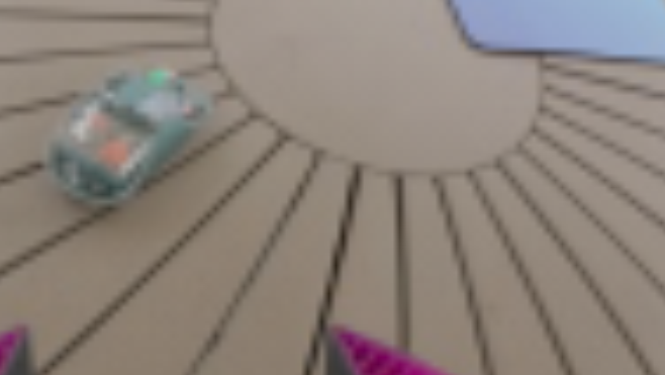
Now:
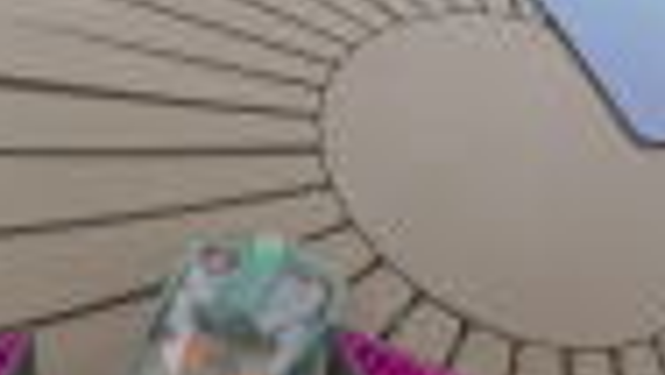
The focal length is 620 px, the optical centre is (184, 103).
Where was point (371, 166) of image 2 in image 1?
[244, 35]
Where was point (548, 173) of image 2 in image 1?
[379, 55]
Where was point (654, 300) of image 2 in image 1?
[446, 151]
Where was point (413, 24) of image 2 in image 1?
out of view
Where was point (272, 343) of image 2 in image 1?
[145, 127]
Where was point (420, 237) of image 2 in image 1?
[266, 82]
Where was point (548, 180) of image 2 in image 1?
[377, 59]
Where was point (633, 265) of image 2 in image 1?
[433, 125]
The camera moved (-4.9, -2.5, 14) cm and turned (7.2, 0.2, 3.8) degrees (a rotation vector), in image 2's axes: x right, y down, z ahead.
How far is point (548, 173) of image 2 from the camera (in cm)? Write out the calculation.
In image 1: (379, 55)
Lens distortion: too large to triangulate
Depth by eye ≈ 26.6 cm
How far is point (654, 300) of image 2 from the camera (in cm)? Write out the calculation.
In image 1: (446, 151)
Lens distortion: too large to triangulate
Depth by eye ≈ 20.2 cm
